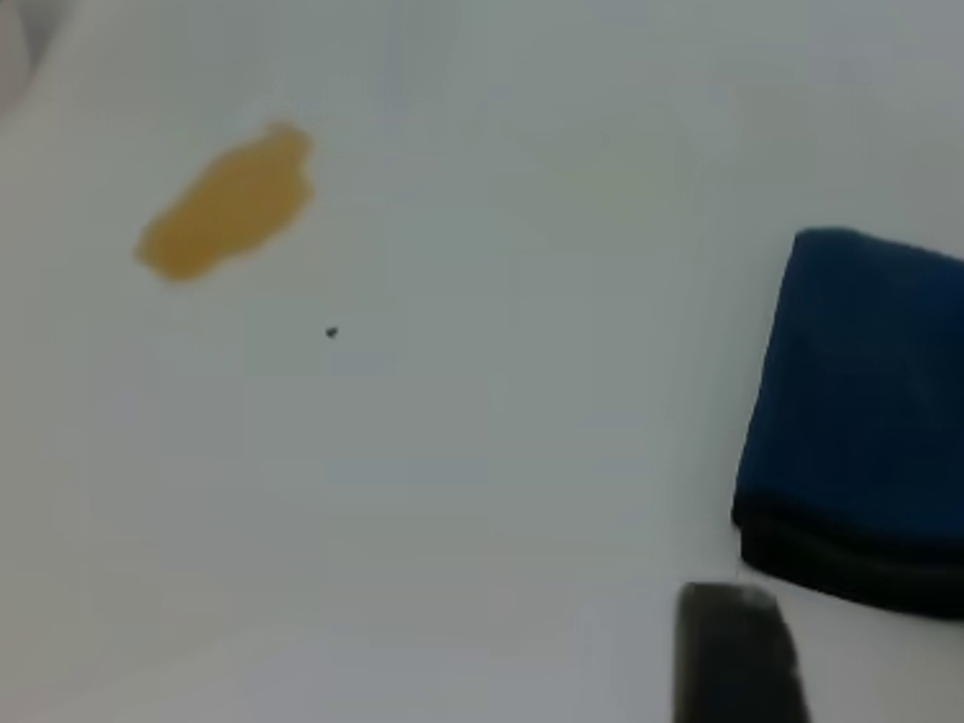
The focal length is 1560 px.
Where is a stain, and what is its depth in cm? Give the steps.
Location: (252, 188)
Opposite edges: (165, 278), (306, 136)
Span in pixels = √((306 - 165)² + (278 - 136)²) = 200 px
Real span ≈ 7.5 cm
Distance = focal length × real span / span in pixels = 1560 × 7.5 / 200 = 58.5 cm
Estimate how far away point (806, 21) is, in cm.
59.3
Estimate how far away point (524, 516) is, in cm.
49.5
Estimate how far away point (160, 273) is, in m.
0.549
